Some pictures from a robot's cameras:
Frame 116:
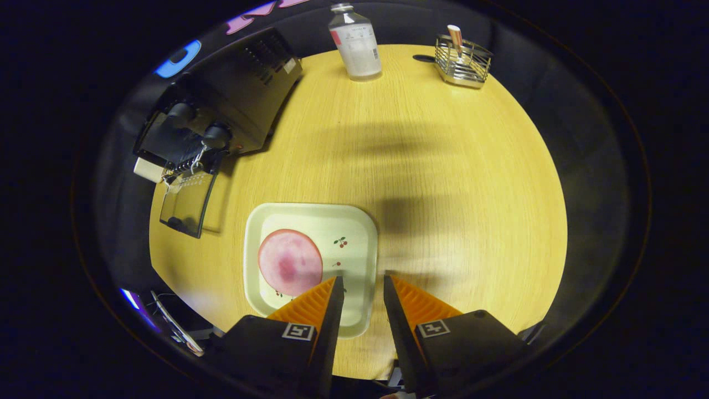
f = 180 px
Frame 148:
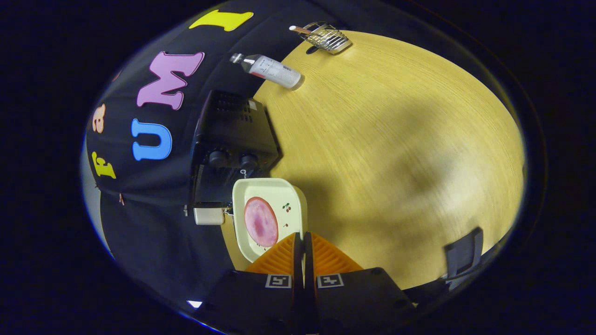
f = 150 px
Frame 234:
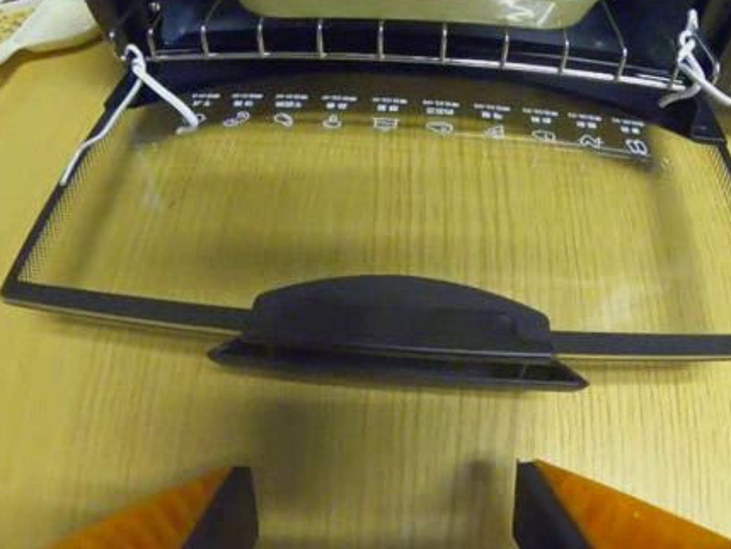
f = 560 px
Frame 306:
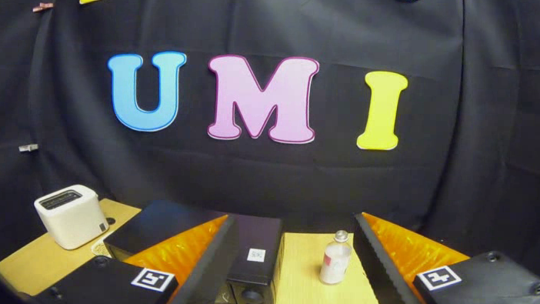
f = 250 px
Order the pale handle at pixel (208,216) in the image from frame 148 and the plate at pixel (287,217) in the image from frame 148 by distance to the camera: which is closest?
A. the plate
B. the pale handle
A
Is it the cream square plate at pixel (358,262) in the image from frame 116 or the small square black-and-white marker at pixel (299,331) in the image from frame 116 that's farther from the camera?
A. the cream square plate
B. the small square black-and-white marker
A
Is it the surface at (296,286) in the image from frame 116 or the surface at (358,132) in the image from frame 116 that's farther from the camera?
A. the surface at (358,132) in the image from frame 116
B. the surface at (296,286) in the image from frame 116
A
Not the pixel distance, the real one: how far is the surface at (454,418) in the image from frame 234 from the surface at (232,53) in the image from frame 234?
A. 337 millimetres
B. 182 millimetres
B
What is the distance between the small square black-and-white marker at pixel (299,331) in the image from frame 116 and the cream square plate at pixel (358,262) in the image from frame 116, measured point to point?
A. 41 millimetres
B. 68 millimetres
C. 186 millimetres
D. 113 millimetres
D
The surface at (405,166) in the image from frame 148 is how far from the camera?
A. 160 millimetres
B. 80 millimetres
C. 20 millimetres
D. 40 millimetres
A
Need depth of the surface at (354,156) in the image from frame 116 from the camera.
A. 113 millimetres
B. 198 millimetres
B
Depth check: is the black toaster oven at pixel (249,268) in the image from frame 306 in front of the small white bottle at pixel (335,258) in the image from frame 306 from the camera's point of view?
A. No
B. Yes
B
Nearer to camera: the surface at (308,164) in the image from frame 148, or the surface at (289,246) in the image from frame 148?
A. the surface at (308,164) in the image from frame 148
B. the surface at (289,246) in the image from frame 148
B
